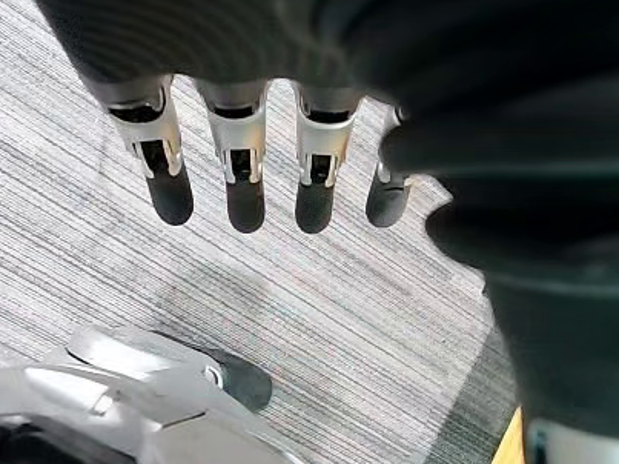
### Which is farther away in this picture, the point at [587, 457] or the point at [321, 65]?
the point at [321, 65]

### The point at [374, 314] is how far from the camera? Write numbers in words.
sixty-two centimetres

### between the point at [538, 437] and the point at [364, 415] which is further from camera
the point at [364, 415]

